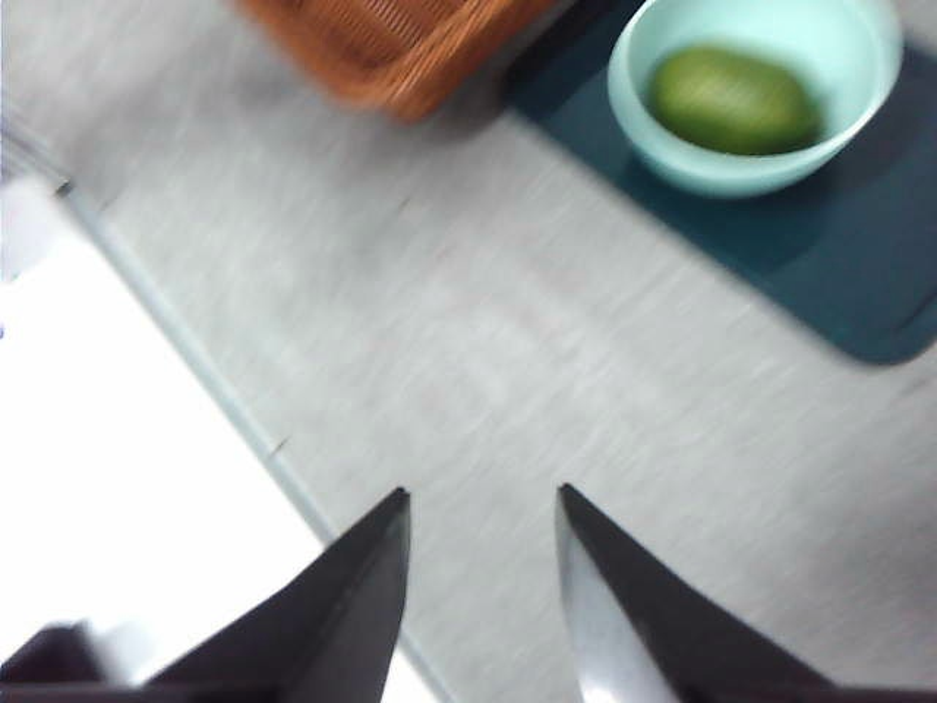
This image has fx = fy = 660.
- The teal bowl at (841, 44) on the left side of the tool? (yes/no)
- No
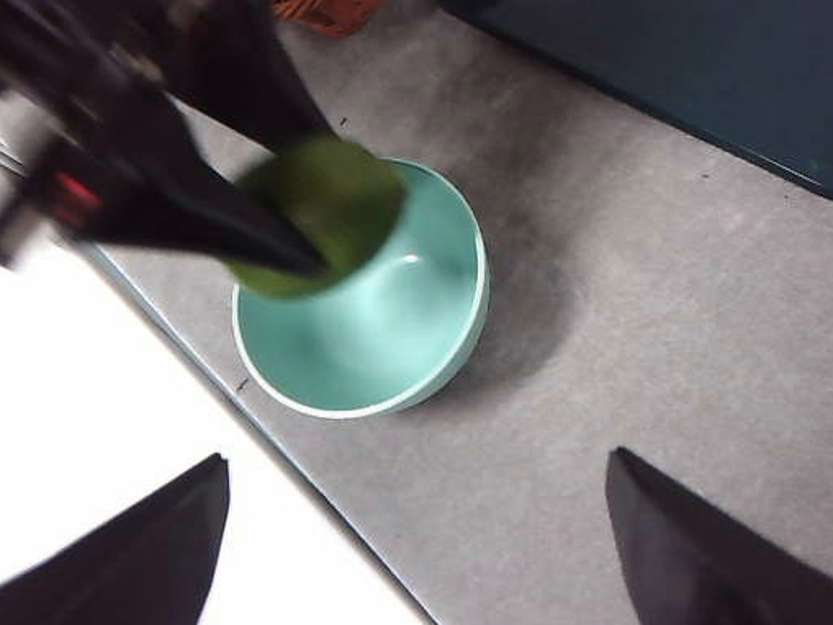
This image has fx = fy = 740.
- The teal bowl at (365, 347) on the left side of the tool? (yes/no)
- Yes
